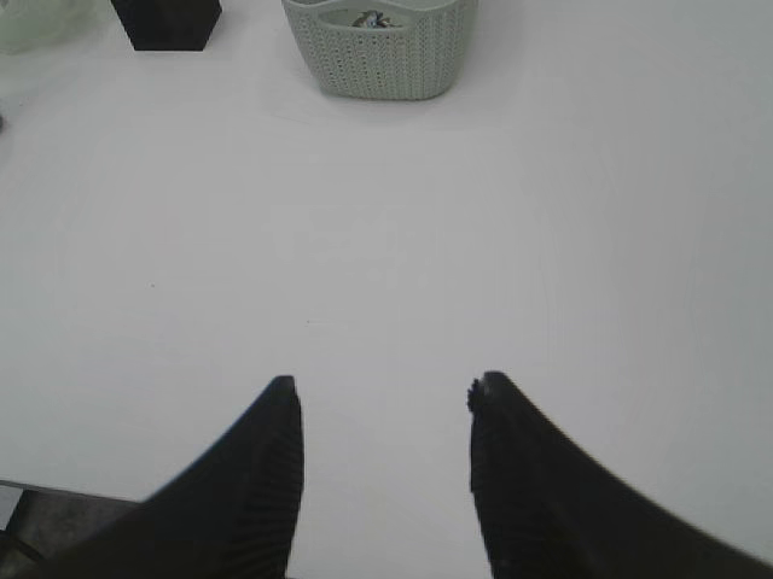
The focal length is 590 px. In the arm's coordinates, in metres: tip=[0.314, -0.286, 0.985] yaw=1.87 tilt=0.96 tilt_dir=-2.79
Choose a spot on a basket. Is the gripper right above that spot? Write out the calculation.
Basket: at (381, 47)
Where the gripper would land: (406, 529)
Gap right in the picture: about -0.009 m
Gap up in the picture: about 0.337 m
Picture right, in the arm's axes = (cos(yaw), sin(yaw)) = (cos(1.87), sin(1.87)) = (-0.295, 0.956)
Picture up, in the arm's axes = (-sin(yaw), cos(yaw)) = (-0.956, -0.295)
Move = gap right * picture right + gap up * picture up = -0.009 * (-0.295, 0.956) + 0.337 * (-0.956, -0.295) = (-0.320, -0.108) m
New position = tip + move = (0.314, -0.286) + (-0.320, -0.108) = (-0.006, -0.394) m
Distance to move = sqrt((-0.320)^2 + (-0.108)^2) = 0.338 m
Lined up (within 0.02 m)? 0.338 >= 0.02, so no
